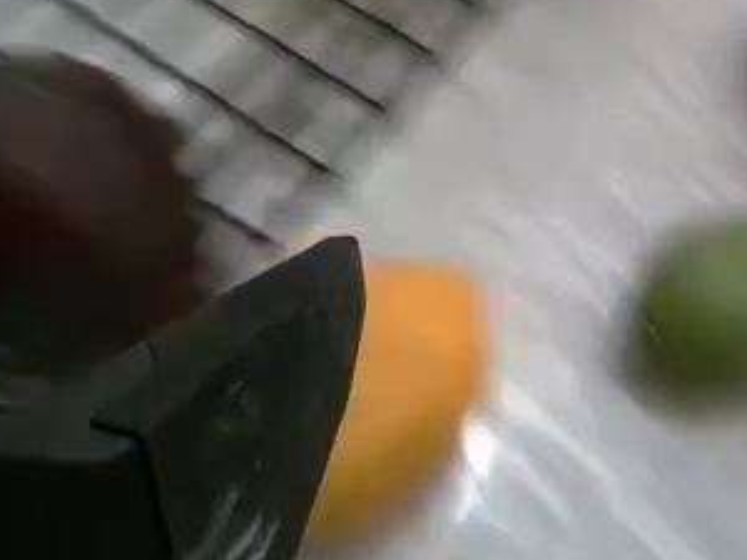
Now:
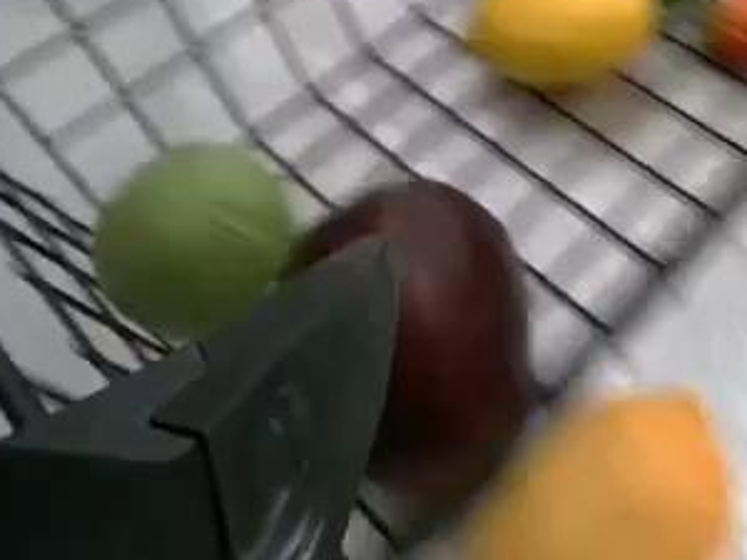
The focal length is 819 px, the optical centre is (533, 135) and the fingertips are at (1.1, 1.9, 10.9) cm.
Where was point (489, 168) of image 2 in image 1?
[193, 18]
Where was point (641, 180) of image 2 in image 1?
[359, 25]
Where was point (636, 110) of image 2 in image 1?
out of view
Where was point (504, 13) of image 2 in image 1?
out of view
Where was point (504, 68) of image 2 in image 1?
out of view
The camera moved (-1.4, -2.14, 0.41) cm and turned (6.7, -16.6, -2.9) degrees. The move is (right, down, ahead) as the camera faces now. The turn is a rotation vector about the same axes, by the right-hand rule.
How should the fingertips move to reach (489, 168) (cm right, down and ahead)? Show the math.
Match in image 1: (193, 18)
Lens distortion: small
Without the rotation = (193, 18) rotated by (-6.7, 16.6, 2.9) degrees = (453, 110)
Disparity in y = 110 − 168 = -58 px
Pixels from centre = 110 − 135 = -25 px
Depth = (focal length × move down − pixels from centre × move ahead) / disparity = (819 × (-2.14) − (-25) × 0.41) / (-58) = (-1752.66 − (-10.25)) / (-58) = -1742.41 / (-58) = 30.0 cm
Right of the camera = (x − centre x) × depth / focal length = (489 − 533) × 30.0 / 819 = -1.6 cm
Down from the camera = (y − centre y) × depth / focal length = (168 − 135) × 30.0 / 819 = 1.2 cm
Offset = (right, down, depth) − fingertips = (-1.6, 1.2, 30.0) − (1.1, 1.9, 10.9) = (-2.7, -0.7, 19.1) cm
Between the fingers? no
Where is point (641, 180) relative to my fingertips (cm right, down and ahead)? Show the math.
Match in image 1: (359, 25)
Lens distortion: small
Without the rotation = (359, 25) rotated by (-6.7, 16.6, 2.9) degrees = (603, 121)
Disparity in y = 121 − 180 = -59 px
Pixels from centre = 121 − 135 = -14 px
Depth = (focal length × move down − pixels from centre × move ahead) / disparity = (819 × (-2.14) − (-14) × 0.41) / (-59) = (-1752.66 − (-5.74)) / (-59) = -1746.92 / (-59) = 29.6 cm
Right of the camera = (x − centre x) × depth / focal length = (641 − 533) × 29.6 / 819 = 3.9 cm
Down from the camera = (y − centre y) × depth / focal length = (180 − 135) × 29.6 / 819 = 1.6 cm
Offset = (right, down, depth) − fingertips = (3.9, 1.6, 29.6) − (1.1, 1.9, 10.9) = (2.8, -0.3, 18.7) cm
Between the fingers? no
